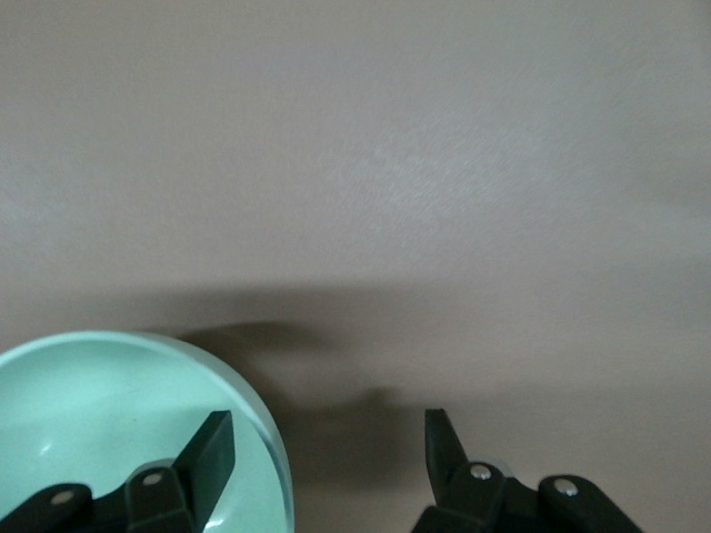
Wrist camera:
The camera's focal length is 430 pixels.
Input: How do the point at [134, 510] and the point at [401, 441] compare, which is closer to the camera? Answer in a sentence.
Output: That would be the point at [134, 510].
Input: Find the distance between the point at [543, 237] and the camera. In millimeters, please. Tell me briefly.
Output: 189 millimeters.
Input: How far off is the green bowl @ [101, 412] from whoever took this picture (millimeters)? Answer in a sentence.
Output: The depth is 192 millimeters.
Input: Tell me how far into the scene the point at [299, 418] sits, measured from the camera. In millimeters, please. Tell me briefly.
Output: Roughly 194 millimeters.
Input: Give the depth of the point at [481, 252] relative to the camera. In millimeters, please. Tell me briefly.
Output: Approximately 189 millimeters.
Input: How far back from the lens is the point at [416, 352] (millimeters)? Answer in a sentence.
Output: It's about 192 millimeters away.
